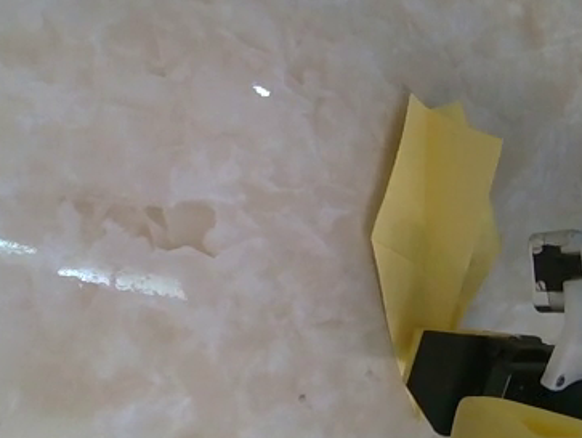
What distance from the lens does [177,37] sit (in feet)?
1.011

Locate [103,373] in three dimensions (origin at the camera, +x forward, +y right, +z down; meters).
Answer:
(0.292, -0.088, 0.073)

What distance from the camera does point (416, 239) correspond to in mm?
416

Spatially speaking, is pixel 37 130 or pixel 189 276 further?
pixel 189 276

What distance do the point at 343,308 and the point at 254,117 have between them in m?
0.127

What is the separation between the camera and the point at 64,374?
11.06 inches

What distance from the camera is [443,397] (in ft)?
1.112

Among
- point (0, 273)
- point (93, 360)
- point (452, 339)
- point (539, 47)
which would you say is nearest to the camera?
point (0, 273)

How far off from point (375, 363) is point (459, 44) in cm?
21.8

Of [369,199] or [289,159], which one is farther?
[369,199]

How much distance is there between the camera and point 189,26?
312mm

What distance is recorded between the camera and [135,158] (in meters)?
0.298

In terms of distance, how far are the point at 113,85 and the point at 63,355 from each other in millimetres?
127

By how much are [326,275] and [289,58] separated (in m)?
0.125

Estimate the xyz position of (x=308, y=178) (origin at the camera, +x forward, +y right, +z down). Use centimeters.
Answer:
(36.3, 0.9, -2.3)

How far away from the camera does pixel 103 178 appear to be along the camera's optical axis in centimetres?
28.8

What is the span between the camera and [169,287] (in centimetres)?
31.1

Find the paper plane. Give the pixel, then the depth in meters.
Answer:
(436, 214), 0.421 meters
